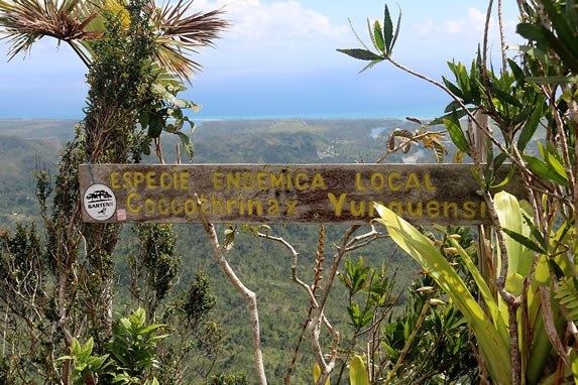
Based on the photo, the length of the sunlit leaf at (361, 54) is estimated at 0.10 m.
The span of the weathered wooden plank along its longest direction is 1.16 m.
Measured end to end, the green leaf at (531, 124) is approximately 0.12 m.
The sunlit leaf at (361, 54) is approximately 0.02 m in width.
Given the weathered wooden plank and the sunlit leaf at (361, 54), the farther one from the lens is the weathered wooden plank.
